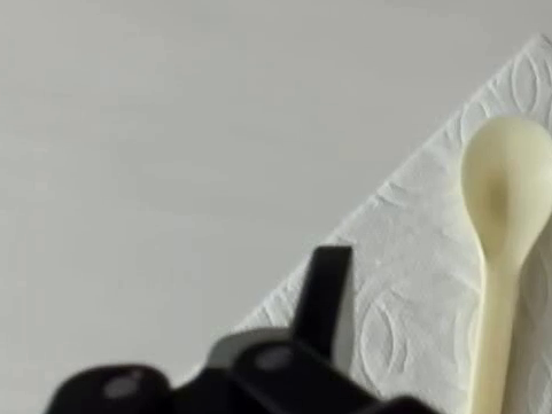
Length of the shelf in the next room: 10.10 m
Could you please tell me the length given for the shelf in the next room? 10.10 m
Give me the range from the camera to pixel x=166, y=388. Roughly 11.3 centimetres from the viewpoint.
Say whether the spoon @ x=500, y=279 is located less than 47 centimetres from the camera that shot this. (yes/no) Yes.
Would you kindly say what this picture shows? The picture shows a cream-coloured spoon resting on a white, patterned napkin or paper towel, with part of a black gripper in the foreground.
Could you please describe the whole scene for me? A cream-coloured spoon lies on a white, embossed napkin or paper towel at the right side of the view. The rest of the background is a plain, pale grey surface. Dark parts of a gripper show at the bottom edge, slightly out of focus.
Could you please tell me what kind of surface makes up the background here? It is a plain, smooth, pale grey surface.
